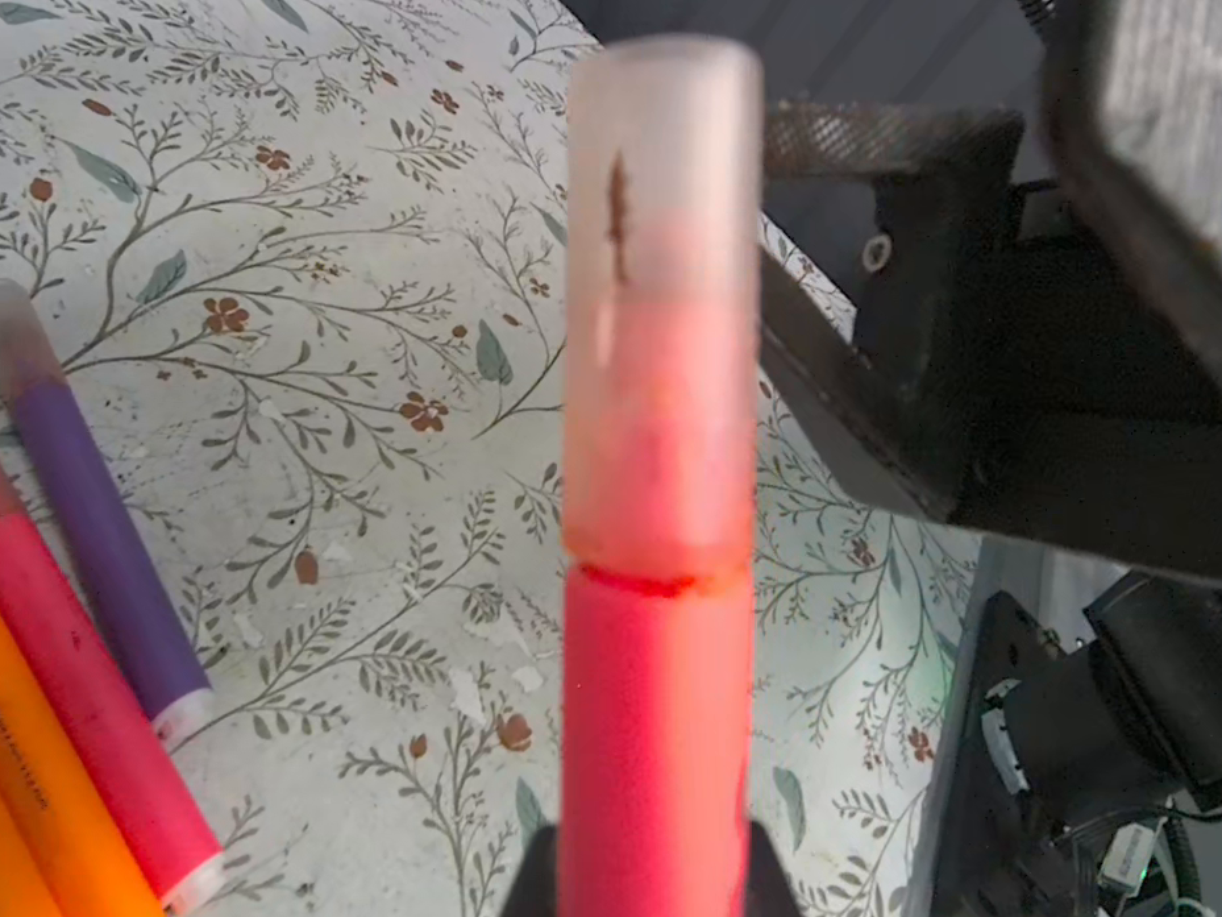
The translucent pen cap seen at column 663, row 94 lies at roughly 6.2 cm from the camera.
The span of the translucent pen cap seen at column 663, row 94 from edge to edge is 1.4 cm.
